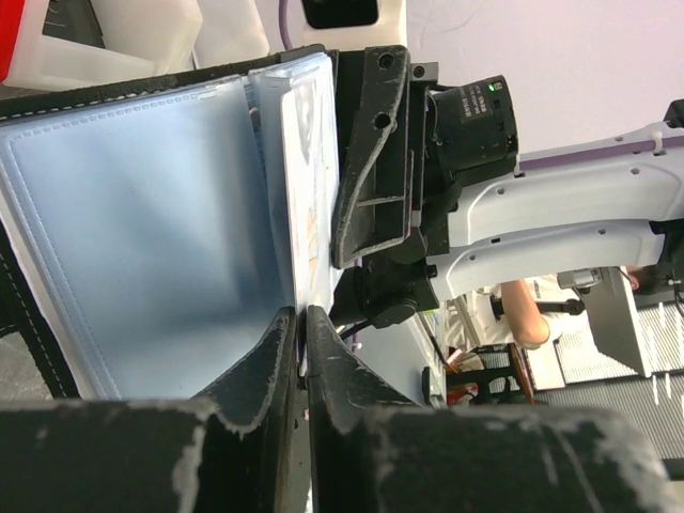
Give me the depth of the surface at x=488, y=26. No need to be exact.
62 centimeters
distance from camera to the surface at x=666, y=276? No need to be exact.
43 centimeters
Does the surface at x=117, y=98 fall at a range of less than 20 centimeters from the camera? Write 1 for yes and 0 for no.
1
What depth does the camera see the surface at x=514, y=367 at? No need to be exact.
343 centimeters
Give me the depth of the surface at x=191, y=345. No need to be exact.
14 centimeters
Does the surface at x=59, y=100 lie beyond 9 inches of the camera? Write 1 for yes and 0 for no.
0
